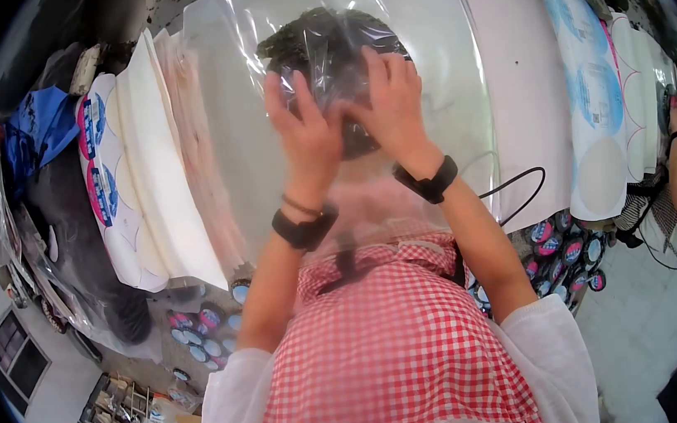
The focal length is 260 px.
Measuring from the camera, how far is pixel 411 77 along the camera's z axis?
260 mm

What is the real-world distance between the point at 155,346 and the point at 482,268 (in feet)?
2.677

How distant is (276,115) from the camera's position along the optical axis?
24.9cm

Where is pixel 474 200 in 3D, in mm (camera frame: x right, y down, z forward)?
(166, -15, 282)

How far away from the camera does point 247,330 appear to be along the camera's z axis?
291 mm

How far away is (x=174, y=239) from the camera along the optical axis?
1.321 feet

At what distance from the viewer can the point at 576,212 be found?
349 millimetres

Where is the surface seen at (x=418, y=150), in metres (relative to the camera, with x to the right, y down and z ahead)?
(0.088, -0.068, 0.268)

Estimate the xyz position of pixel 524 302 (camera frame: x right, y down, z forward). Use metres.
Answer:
(0.222, 0.109, 0.231)

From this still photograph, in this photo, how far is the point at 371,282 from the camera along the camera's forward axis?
0.805 ft

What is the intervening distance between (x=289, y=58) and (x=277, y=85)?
0.140 ft

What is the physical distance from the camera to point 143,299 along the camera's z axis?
1.767ft

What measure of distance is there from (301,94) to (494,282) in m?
0.314

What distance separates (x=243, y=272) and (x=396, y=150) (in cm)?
33.6

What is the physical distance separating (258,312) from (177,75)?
14.20 inches

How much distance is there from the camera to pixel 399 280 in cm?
24.0

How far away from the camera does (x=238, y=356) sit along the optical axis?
0.241 metres
